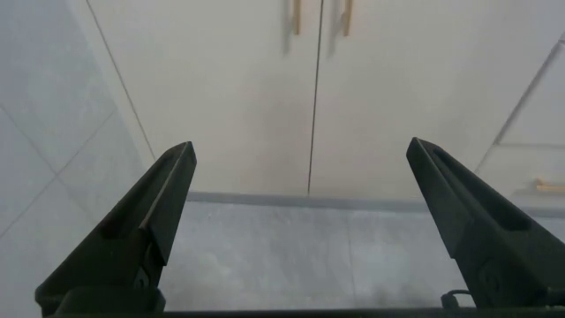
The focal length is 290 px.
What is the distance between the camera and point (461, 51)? I'd estimate 48.5 cm.
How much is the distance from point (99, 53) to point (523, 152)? My estimate is 90.5 cm.
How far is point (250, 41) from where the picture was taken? Around 49.2 cm.
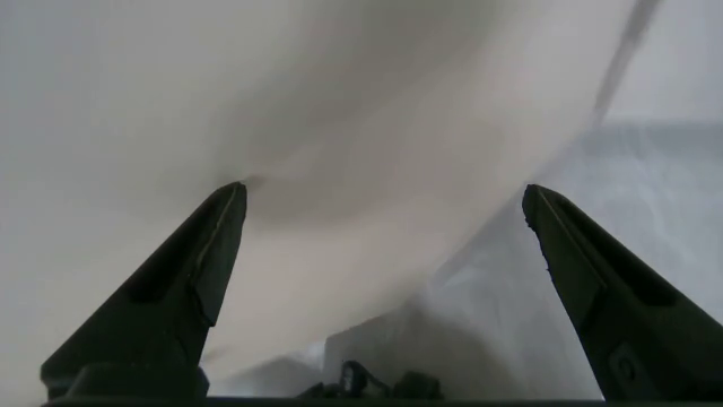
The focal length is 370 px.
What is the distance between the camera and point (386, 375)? I'd estimate 71.0 cm.
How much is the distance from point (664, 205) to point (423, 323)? My estimate is 43.1 cm.
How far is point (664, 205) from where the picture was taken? Around 54.6 cm.
